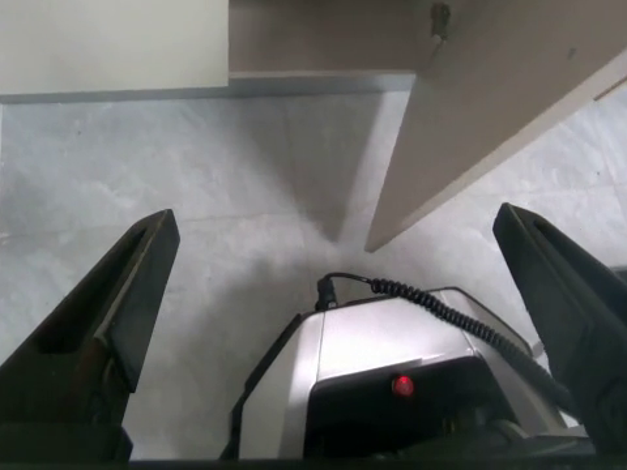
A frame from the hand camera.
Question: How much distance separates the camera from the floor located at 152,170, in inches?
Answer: 32.1 in, roughly.

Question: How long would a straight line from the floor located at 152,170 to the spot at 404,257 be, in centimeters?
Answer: I get 52.8 cm.

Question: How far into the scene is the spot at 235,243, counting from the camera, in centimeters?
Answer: Estimated at 81.2 cm.

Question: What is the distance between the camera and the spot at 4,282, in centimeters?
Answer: About 70.1 cm from the camera.

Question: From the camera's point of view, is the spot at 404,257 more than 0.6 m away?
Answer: Yep.

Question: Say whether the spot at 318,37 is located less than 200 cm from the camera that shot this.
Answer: Yep.

